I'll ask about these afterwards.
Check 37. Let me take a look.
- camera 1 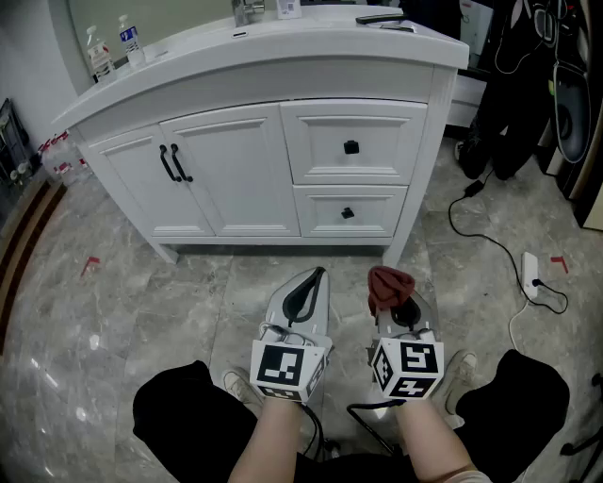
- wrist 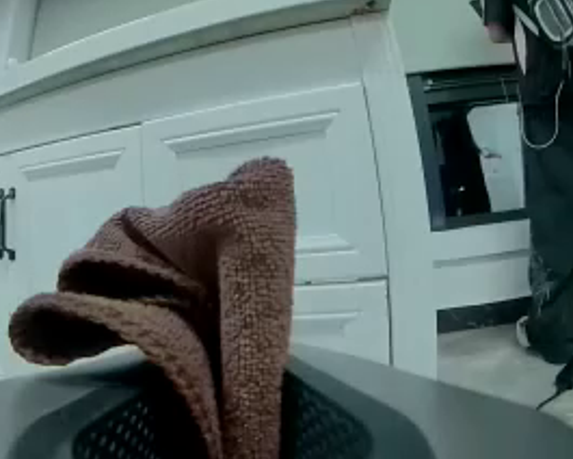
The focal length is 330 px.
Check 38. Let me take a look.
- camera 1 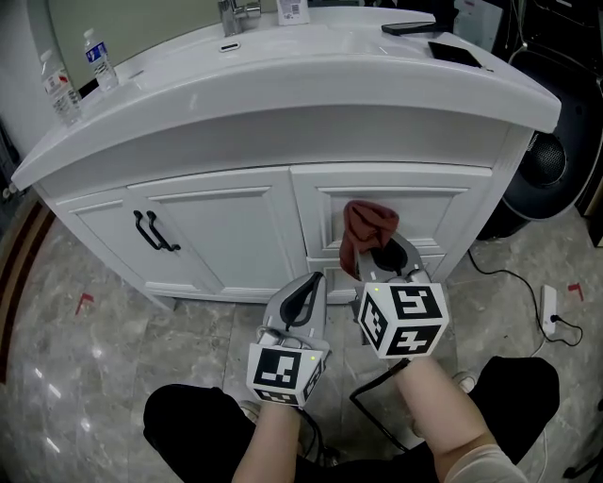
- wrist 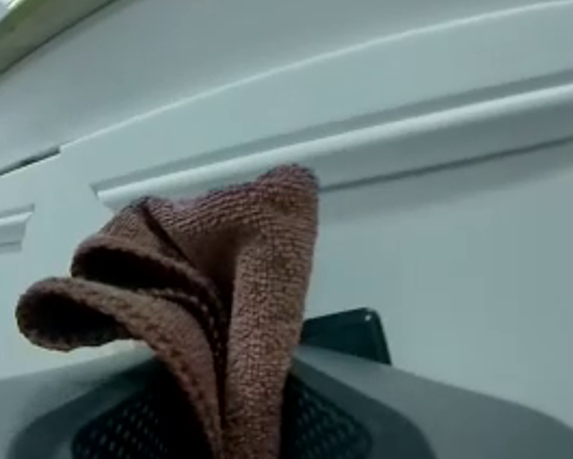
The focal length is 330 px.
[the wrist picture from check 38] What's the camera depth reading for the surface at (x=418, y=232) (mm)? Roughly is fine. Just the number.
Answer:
111
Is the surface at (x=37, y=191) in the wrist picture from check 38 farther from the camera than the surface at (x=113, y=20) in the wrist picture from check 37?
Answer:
no
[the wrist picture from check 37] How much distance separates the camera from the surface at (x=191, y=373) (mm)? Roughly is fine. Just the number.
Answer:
86
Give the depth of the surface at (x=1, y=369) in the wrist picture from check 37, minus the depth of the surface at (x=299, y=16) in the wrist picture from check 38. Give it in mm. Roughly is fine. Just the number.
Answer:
332
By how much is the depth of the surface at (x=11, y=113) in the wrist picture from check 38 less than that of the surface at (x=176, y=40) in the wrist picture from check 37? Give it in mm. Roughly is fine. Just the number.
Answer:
179
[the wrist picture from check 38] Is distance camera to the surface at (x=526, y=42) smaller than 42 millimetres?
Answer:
no
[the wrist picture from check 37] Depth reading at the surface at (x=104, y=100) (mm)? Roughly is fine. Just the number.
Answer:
408
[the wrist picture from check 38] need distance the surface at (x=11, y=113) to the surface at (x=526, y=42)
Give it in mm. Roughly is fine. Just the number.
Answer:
307
